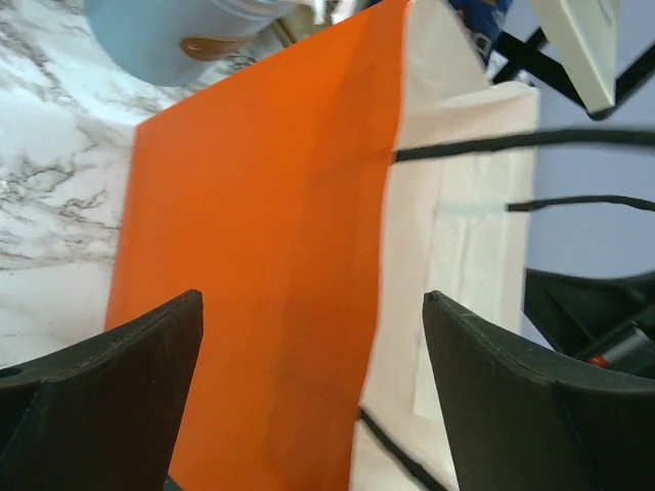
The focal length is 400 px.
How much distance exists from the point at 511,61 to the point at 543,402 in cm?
58.1

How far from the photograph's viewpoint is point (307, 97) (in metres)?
0.193

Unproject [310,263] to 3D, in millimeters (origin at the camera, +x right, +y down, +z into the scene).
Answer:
(-9, 6, 178)

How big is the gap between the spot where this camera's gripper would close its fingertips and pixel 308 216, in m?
0.048

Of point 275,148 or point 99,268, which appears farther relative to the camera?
point 99,268

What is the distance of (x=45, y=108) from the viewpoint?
0.285 m

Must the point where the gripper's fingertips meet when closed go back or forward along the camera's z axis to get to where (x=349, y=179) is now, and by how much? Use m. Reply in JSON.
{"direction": "forward", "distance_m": 0.023}

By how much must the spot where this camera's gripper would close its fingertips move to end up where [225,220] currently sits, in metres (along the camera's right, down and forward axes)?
(-0.050, -0.035, 0.068)

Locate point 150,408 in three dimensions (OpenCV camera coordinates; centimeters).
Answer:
(-4.7, 4.2, 10.5)

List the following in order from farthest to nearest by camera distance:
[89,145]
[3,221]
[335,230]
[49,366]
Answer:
[89,145] > [3,221] > [335,230] > [49,366]

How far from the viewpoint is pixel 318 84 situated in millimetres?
189

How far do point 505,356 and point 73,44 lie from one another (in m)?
0.357

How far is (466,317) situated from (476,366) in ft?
0.061

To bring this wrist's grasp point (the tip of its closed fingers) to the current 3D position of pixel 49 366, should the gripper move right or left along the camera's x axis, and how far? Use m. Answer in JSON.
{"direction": "left", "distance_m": 0.050}

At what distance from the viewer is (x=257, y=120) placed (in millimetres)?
212

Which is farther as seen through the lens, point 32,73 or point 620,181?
point 620,181

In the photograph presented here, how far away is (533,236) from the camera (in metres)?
0.788

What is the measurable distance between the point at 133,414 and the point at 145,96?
1.003ft

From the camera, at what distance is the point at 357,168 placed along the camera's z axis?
0.171 m

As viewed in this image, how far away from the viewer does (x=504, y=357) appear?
0.278 ft

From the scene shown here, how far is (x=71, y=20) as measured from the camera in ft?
0.967

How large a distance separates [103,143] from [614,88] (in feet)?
1.654

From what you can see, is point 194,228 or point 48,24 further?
point 48,24

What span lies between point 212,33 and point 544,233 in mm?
722

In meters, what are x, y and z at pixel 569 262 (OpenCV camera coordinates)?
(0.439, 0.022, 0.729)

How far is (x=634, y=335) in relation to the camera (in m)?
0.260

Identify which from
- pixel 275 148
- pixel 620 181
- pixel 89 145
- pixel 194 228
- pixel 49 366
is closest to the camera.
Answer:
pixel 49 366
